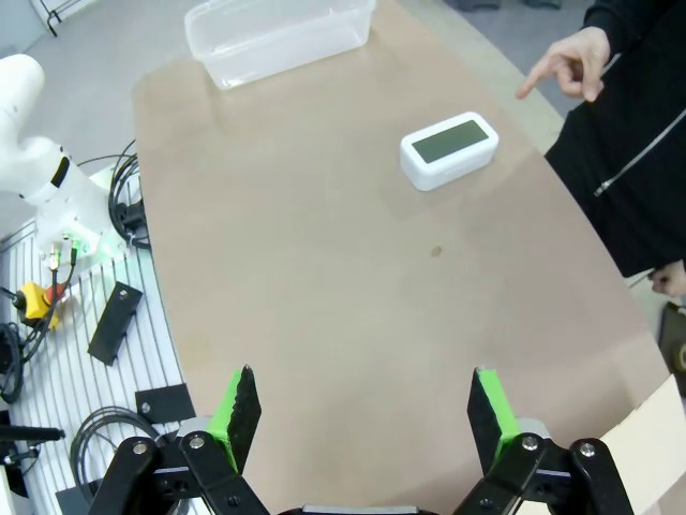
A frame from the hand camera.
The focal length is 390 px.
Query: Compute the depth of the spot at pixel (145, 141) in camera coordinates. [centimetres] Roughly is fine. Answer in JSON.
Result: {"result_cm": 60}
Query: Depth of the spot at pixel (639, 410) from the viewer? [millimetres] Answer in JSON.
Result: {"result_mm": 284}
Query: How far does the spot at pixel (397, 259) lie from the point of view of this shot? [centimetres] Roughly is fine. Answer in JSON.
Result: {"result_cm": 49}
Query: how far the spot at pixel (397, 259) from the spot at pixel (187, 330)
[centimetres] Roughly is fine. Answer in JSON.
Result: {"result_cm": 29}
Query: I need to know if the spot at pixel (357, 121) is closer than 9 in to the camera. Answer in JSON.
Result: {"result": false}
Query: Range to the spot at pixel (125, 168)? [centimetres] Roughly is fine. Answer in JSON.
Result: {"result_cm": 72}
